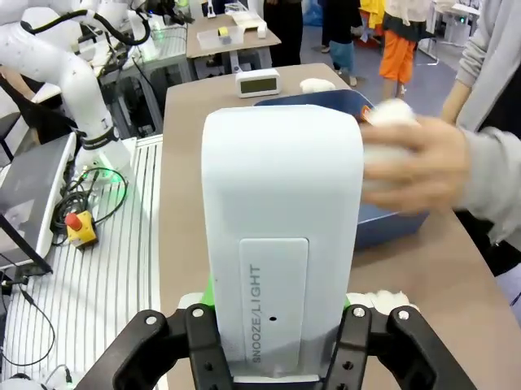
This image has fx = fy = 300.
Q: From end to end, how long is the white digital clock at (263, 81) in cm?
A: The length of the white digital clock at (263, 81) is about 13.0 centimeters.
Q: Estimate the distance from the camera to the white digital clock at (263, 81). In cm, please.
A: Seen from the camera, the white digital clock at (263, 81) lies at a depth of 83.9 centimeters.
